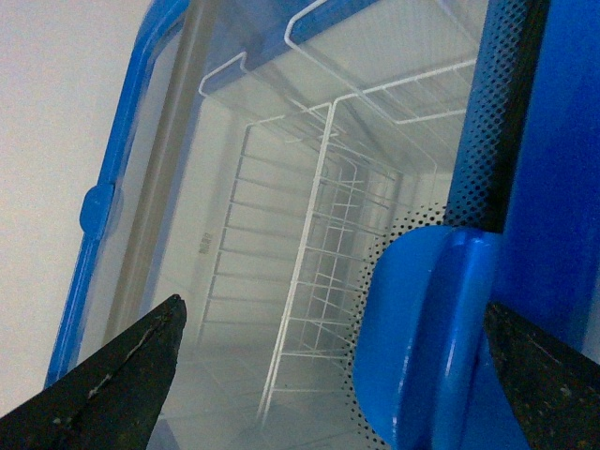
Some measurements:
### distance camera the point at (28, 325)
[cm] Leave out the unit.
53.0

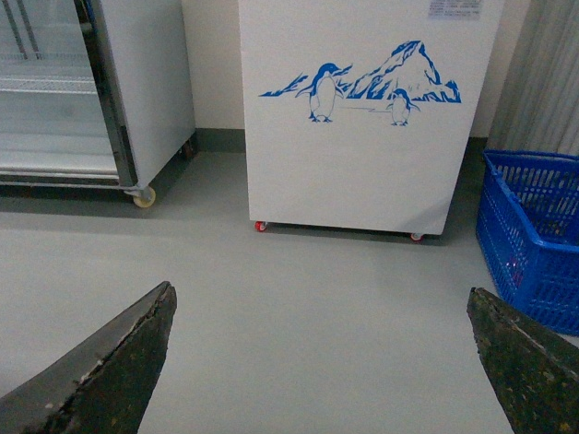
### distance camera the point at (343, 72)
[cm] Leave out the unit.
75.8

